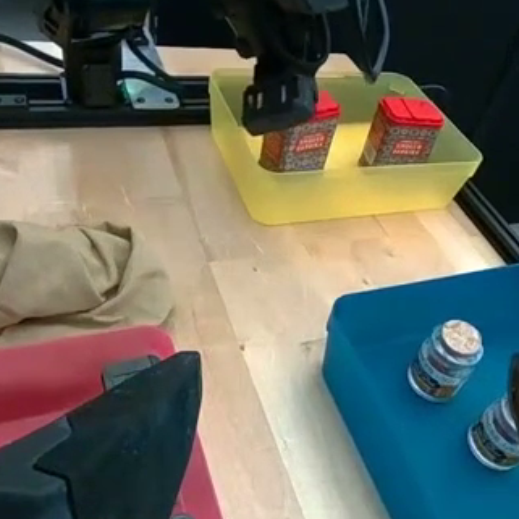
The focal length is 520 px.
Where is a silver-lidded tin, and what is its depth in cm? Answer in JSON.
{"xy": [440, 369], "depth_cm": 38.0}
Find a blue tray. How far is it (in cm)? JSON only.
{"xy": [469, 514], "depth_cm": 34.9}
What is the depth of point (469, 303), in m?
0.44
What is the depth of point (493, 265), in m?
0.53
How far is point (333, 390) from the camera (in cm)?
38.2
